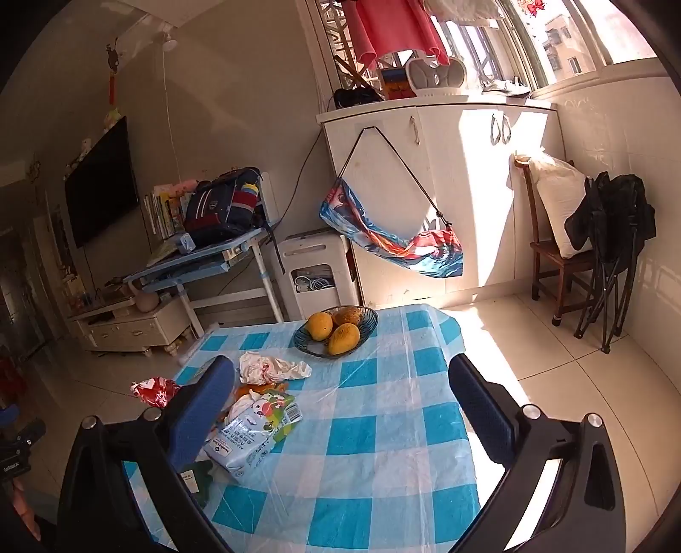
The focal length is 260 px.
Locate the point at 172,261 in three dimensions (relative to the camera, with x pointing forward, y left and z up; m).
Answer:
(0.977, 0.744, 0.112)

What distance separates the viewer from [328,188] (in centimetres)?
130.1

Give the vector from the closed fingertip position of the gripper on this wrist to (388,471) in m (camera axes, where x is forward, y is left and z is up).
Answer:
(0.078, -0.046, -0.145)

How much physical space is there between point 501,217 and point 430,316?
2.978ft

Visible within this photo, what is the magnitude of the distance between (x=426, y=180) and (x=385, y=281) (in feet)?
1.639

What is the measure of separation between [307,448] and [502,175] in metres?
1.258

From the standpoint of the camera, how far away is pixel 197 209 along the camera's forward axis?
3.166ft

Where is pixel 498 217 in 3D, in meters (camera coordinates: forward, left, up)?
(1.035, -0.736, 0.326)

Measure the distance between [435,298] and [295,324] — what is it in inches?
35.21

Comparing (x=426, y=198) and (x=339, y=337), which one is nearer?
(x=339, y=337)

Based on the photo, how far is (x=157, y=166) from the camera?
129.4cm

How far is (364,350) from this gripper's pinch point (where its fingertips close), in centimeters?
29.0

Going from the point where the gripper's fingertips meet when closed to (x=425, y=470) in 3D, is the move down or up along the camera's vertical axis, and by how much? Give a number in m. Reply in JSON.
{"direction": "down", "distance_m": 0.140}

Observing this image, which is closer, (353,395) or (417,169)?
(353,395)

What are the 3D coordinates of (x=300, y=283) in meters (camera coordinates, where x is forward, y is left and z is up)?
(1.289, 0.200, 0.015)

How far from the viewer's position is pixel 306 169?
127.6cm

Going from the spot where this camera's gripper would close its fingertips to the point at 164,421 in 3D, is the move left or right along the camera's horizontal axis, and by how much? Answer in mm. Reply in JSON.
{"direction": "left", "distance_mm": 55}

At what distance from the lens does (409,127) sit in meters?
0.932

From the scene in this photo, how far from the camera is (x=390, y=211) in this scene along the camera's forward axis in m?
1.082

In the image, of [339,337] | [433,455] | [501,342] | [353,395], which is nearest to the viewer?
[433,455]

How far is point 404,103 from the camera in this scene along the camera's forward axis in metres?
0.891

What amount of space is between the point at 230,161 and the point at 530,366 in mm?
1758

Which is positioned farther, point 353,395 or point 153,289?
point 153,289

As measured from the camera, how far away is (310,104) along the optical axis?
1.135 meters

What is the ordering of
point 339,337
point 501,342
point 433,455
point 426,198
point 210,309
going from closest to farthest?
point 433,455
point 339,337
point 501,342
point 426,198
point 210,309

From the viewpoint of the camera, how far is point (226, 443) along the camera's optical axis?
21.7 cm

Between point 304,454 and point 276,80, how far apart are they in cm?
160.4
